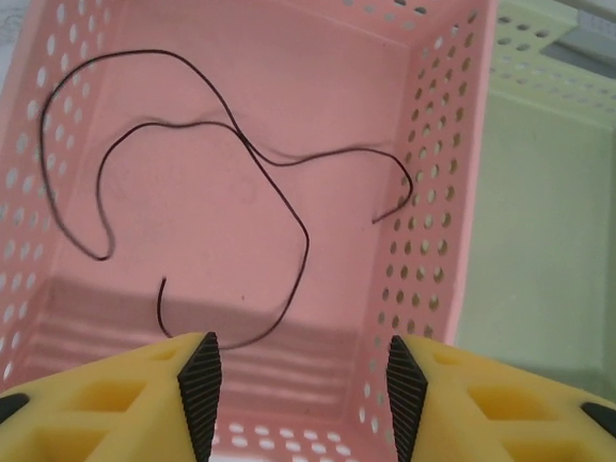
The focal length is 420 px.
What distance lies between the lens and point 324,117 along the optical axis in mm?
279

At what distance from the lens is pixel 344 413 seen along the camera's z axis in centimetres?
26.7

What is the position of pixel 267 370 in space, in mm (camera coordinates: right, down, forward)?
(-25, 87, 258)

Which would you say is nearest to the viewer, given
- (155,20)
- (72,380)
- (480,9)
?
(72,380)

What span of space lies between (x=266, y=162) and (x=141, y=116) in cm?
8.0

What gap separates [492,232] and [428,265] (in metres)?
0.116

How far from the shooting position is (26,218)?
0.619ft

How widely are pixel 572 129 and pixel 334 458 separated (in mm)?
314

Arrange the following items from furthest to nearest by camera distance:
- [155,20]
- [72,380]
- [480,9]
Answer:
[155,20] → [480,9] → [72,380]

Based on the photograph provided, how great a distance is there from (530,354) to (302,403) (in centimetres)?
18.1

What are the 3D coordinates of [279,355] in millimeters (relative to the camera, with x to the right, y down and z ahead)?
(-18, 78, 260)

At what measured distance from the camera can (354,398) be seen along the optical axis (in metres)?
0.264

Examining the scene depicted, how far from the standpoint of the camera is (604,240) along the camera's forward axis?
345mm

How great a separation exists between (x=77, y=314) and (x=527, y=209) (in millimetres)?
321

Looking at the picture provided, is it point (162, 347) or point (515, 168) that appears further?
point (515, 168)

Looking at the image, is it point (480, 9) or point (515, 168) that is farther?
point (515, 168)

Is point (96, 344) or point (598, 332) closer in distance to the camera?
point (96, 344)

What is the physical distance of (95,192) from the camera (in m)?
0.236

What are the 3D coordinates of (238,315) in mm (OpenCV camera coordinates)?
(-42, 51, 254)

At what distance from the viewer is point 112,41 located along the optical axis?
241 millimetres

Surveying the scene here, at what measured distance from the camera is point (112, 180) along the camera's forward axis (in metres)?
0.239

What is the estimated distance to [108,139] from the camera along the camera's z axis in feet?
0.786

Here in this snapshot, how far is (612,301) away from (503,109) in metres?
0.178
